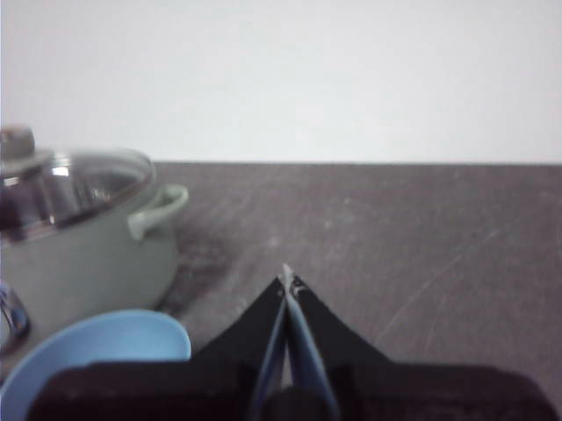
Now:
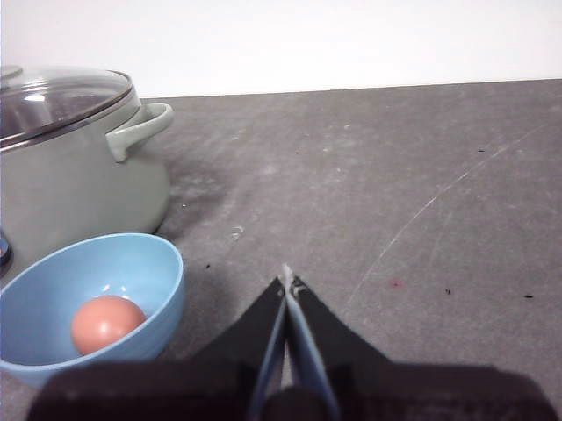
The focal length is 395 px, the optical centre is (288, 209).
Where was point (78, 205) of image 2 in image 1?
[95, 282]
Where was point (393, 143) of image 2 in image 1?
[391, 221]
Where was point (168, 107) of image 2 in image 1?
[184, 192]
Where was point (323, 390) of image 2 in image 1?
on the gripper
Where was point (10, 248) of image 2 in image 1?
[28, 321]
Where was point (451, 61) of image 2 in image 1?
[445, 143]
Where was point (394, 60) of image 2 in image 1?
[392, 140]
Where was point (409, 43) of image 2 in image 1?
[406, 125]
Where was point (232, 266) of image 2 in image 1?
hidden
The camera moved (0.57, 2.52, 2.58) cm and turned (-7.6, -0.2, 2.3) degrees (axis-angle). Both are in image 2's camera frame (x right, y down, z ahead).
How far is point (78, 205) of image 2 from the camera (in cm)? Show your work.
Same point in image 1: (95, 282)
Lens distortion: small
Without the rotation = (95, 282) rotated by (7.6, 0.2, -2.3) degrees = (102, 236)
Disparity in y = 236 - 205 = 31 px
Pixels from centre = 236 - 209 = 27 px
Depth = (focal length × move down - pixels from centre × move ahead) / disparity = (395 × 2.52 - 27 × 2.58) / 31 = (995.4 - 69.66) / 31 = 925.74 / 31 = 29.9 cm
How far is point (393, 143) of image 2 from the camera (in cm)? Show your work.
Same point in image 1: (391, 221)
Lens distortion: small
Without the rotation = (391, 221) rotated by (7.6, 0.2, -2.3) degrees = (392, 164)
Disparity in y = 164 - 143 = 21 px
Pixels from centre = 164 - 209 = -45 px
Depth = (focal length × move down - pixels from centre × move ahead) / disparity = (395 × 2.52 - (-45) × 2.58) / 21 = (995.4 - (-116.1)) / 21 = 1111.5 / 21 = 52.9 cm
